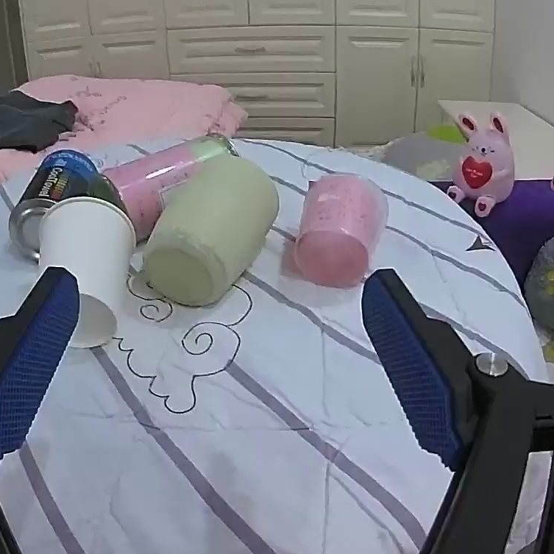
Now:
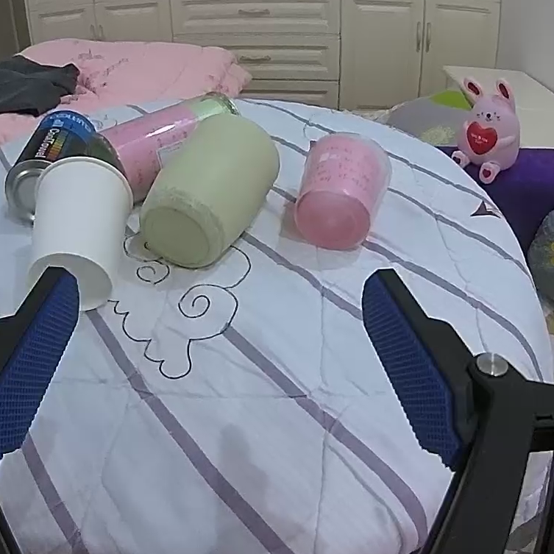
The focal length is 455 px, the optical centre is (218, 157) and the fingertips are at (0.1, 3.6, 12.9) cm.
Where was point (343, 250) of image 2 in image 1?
[342, 288]
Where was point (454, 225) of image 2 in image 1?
[450, 260]
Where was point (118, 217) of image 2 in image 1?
[121, 256]
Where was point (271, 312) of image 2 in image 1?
[273, 348]
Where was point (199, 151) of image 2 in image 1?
[201, 192]
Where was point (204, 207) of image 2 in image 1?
[206, 247]
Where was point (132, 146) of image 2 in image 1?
[135, 186]
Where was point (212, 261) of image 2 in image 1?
[214, 300]
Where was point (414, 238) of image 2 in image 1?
[411, 272]
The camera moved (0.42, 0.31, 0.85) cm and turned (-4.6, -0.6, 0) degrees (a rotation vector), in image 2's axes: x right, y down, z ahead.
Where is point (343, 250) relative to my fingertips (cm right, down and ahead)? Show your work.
Same point in image 1: (342, 288)
Lens distortion: small
Without the rotation = (342, 288) rotated by (4.6, 0.6, 0) degrees = (345, 250)
Shift in x = 345 - 343 = 2 px, too small to triangulate
Depth ≈ 30.1 cm
Right of the camera ≈ 8.6 cm
Down from the camera ≈ 6.4 cm
From the fingertips = (right, down, depth) - fingertips = (8.6, 6.4, 30.1) - (0.1, 3.6, 12.9) = (8.5, 2.8, 17.2) cm
Would closing now pinch that exact spot? no
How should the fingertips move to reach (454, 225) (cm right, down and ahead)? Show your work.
Same point in image 1: (450, 260)
Lens distortion: too large to triangulate
Depth ≈ 31.3 cm
Right of the camera ≈ 18.1 cm
Down from the camera ≈ 5.2 cm
From the fingertips = (right, down, depth) - fingertips = (18.1, 5.2, 31.3) - (0.1, 3.6, 12.9) = (18.0, 1.6, 18.4) cm
Would closing now pinch that exact spot? no
